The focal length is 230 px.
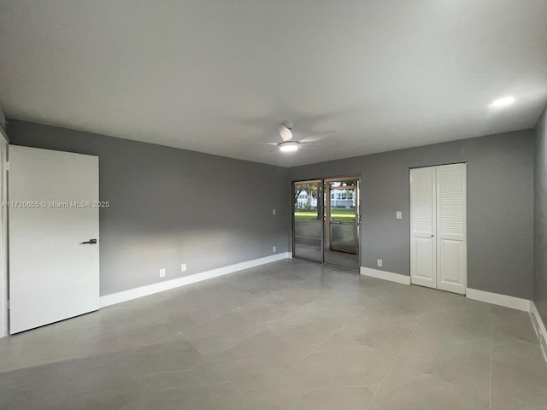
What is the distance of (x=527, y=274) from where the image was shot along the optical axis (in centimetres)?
301

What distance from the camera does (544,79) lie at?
1.82 m

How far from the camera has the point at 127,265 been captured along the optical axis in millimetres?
3449

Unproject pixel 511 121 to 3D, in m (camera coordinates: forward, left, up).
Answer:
(2.78, -2.93, 1.02)

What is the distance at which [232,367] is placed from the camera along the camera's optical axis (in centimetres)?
197

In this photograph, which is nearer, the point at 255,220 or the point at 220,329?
the point at 220,329

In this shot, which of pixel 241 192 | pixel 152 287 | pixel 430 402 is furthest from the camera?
pixel 241 192

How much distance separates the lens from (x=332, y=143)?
147 inches

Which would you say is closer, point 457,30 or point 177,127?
point 457,30

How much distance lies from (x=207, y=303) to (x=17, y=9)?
128 inches

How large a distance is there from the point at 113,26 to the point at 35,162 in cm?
239

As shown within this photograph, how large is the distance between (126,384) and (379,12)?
120 inches

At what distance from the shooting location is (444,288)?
12.2ft

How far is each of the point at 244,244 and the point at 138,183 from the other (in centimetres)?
244

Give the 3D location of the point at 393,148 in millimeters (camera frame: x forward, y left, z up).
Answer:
(4062, -2161, 1023)

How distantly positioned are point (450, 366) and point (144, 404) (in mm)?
2500

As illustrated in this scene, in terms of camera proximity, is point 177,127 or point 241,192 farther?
point 241,192

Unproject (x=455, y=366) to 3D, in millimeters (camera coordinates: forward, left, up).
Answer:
(1979, -1592, -1420)

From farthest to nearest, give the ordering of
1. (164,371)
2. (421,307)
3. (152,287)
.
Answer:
(152,287) → (421,307) → (164,371)

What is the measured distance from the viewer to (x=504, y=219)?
3.17 meters

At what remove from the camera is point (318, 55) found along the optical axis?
5.05 ft

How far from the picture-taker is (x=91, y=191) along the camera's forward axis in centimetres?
304

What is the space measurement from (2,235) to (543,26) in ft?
15.8
